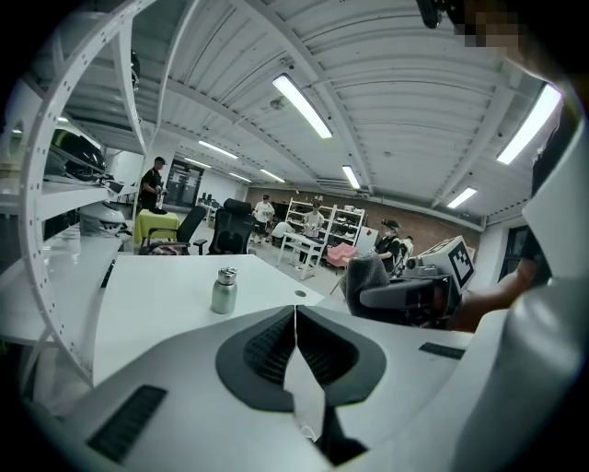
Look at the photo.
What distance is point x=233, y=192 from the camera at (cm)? 548.1
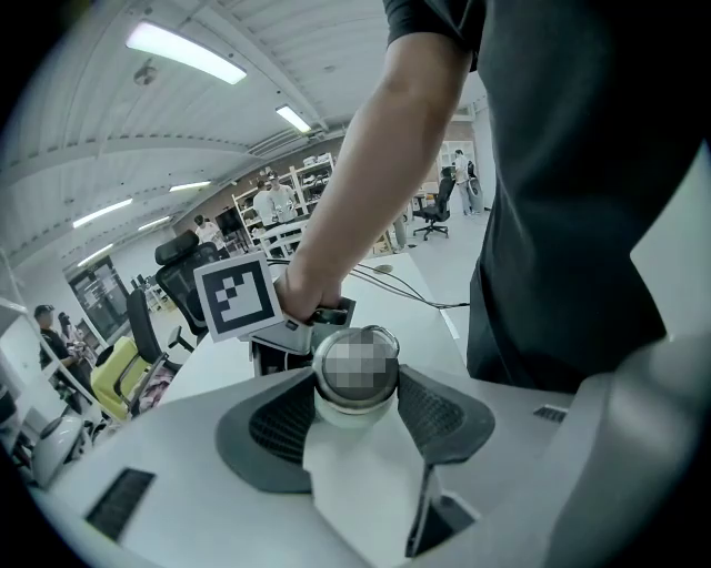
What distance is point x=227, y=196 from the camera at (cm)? 380.1
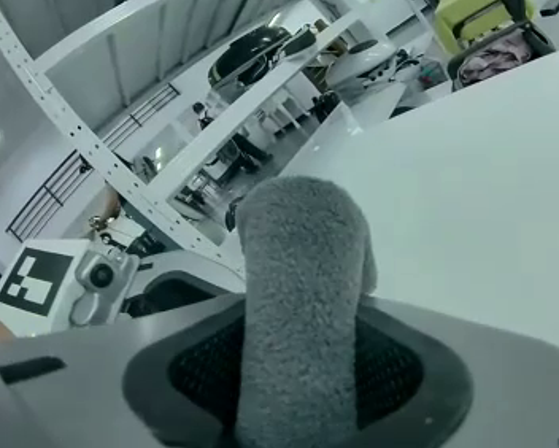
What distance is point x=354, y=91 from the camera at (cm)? 110.9
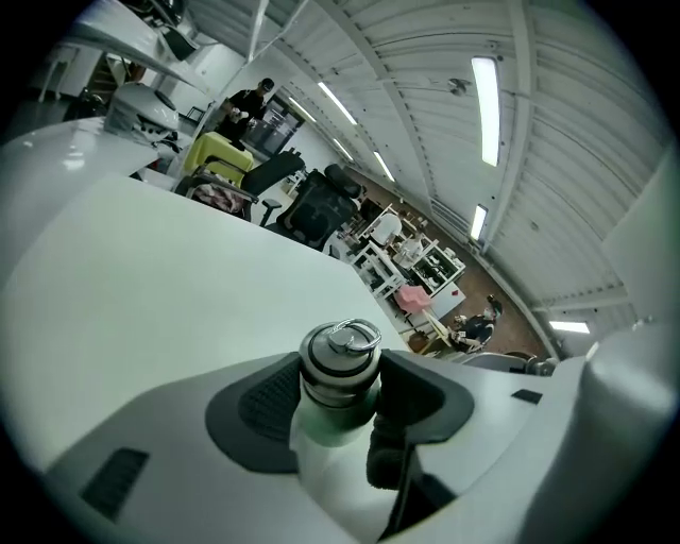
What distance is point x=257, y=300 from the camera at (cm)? 23.5
